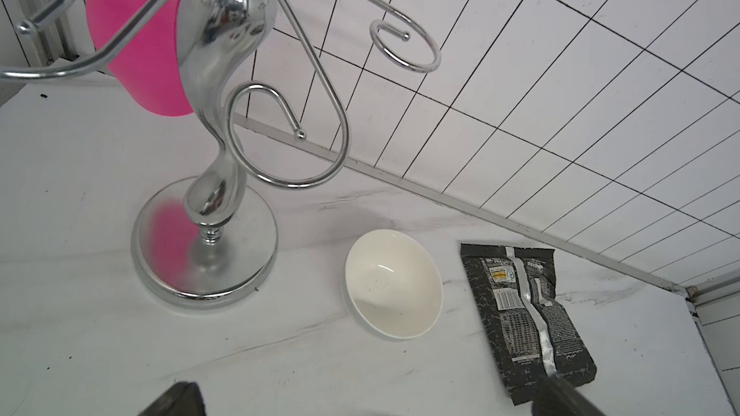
Q: Say how far the tool tip is from the small white bowl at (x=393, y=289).
A: Close to 34.8 centimeters.
Q: In the photo, does the chrome rack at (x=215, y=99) appear to the left of the hand? True or false?
A: True
Q: At what distance from the camera does the chrome rack appear?
A: About 23.0 centimeters.
